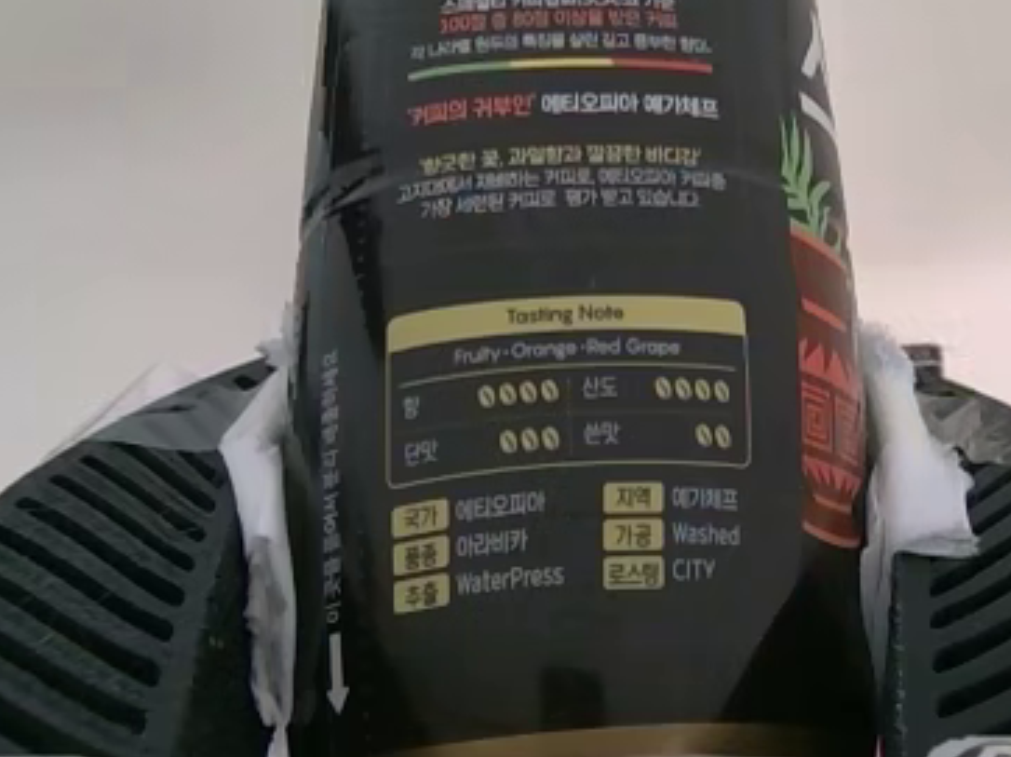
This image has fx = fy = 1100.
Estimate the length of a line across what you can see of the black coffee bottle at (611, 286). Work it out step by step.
Real size: about 5.4 cm
Edges: (297, 286), (853, 286)
Apparent size = 853 - 297 = 556 px
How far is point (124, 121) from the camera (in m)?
0.322
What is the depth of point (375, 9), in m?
0.106
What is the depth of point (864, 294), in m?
0.268
